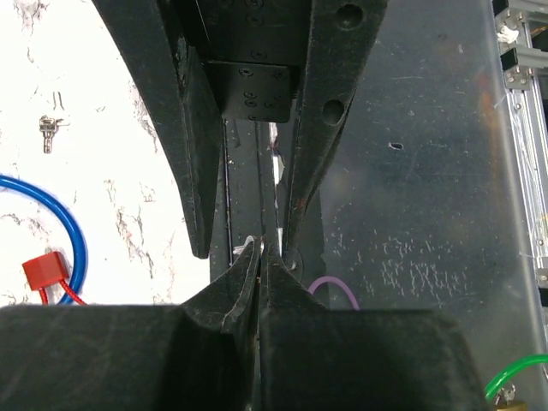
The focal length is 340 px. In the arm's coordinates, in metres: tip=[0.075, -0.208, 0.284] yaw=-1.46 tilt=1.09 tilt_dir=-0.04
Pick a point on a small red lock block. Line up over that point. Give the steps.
Small red lock block: pixel (44, 270)
Where the gripper would land: (210, 267)
Error right in the image ≈ -0.169 m
Error up in the image ≈ -0.004 m
Image right, in the arm's axes = (cos(yaw), sin(yaw)) = (cos(-1.46), sin(-1.46)) = (0.111, -0.994)
Image up, in the arm's axes = (-sin(yaw), cos(yaw)) = (0.994, 0.111)
Move = error right × image right + error up × image up = -0.169 × (0.111, -0.994) + (-0.004) × (0.994, 0.111) = (-0.023, 0.168) m
Goal = tip + move = (0.075, -0.208) + (-0.023, 0.168) = (0.052, -0.040) m
Length of the move = √((-0.023)² + 0.168²) = 0.170 m
Lined up before the move (within 0.02 m)? 0.170 ≥ 0.02, so no
